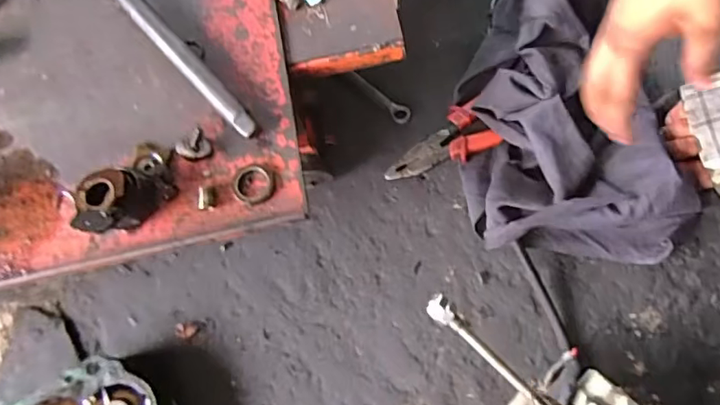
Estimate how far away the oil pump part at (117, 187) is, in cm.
33.2
